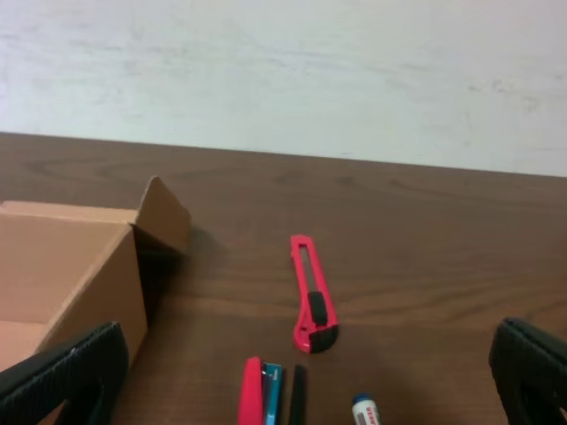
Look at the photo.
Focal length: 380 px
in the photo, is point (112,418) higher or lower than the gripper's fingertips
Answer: In the photo, point (112,418) appears lower than the gripper's fingertips.
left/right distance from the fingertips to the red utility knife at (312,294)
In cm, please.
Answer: From here, 0.4 cm to the right.
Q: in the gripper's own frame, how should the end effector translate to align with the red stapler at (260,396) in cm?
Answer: Needs 2.9 cm to the left and 13.3 cm down to point at the red stapler at (260,396).
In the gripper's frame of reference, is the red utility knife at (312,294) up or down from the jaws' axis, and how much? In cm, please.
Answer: The TCP, moving up or down in the tool frame to center on the red utility knife at (312,294), needs to go 13.4 cm down.
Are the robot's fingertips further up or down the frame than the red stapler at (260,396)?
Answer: In the frame, the robot's fingertips appear further up.
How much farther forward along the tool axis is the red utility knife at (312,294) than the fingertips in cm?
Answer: That'd be 20.2 cm.
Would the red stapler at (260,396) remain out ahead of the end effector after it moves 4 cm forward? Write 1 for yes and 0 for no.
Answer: 1
